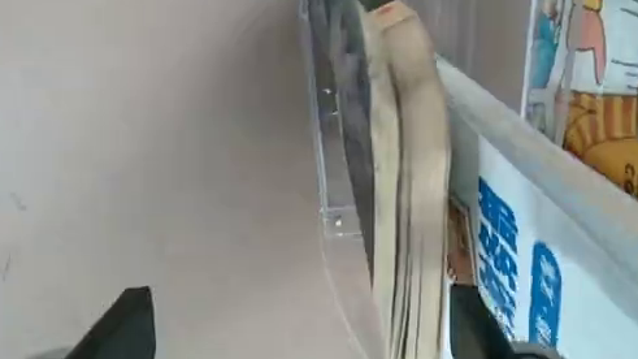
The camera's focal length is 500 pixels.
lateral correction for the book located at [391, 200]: Right 2.8 centimeters.
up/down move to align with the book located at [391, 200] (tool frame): Up 2.2 centimeters.
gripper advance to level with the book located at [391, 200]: 2.1 centimeters.
